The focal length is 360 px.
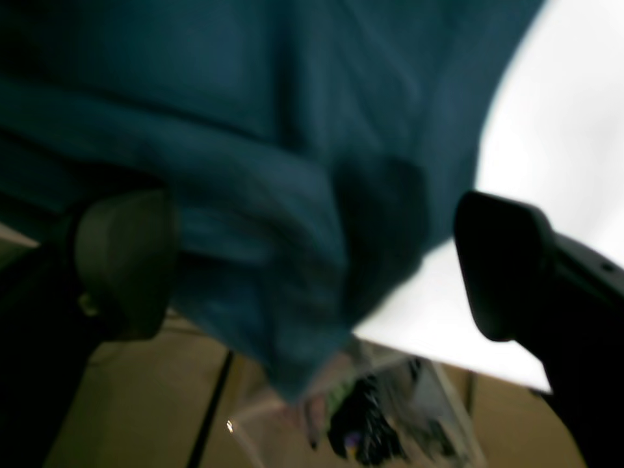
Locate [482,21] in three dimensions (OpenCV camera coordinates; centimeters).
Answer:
(5.7, -7.1, 11.9)

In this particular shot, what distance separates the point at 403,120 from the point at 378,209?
1.27 inches

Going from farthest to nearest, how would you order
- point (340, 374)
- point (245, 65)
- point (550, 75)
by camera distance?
point (340, 374)
point (550, 75)
point (245, 65)

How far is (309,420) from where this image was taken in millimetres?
742

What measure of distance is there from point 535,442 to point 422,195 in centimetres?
117.3

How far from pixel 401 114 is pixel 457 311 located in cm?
9.2

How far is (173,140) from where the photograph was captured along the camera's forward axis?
0.310 ft

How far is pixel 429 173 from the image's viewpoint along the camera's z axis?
0.131 m

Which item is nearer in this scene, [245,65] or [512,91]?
[245,65]

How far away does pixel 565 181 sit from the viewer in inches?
5.56

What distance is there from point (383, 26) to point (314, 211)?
2.66 inches

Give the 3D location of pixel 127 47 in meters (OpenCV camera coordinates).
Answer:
(-0.058, -0.059, 0.112)

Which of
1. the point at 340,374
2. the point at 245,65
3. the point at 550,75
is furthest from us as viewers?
the point at 340,374

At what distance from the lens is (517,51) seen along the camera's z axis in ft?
0.415

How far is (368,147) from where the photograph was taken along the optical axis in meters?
0.122

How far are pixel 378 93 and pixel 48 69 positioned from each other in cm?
11.1

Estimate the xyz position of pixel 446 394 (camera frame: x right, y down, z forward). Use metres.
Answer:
(0.250, 0.298, 0.657)

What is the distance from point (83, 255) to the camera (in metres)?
0.068

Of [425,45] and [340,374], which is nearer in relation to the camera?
[425,45]

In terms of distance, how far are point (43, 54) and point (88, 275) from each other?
0.310 feet

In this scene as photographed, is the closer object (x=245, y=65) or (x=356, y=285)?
(x=245, y=65)

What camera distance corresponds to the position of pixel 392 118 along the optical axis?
12.4 cm

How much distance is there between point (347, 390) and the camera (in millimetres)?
753
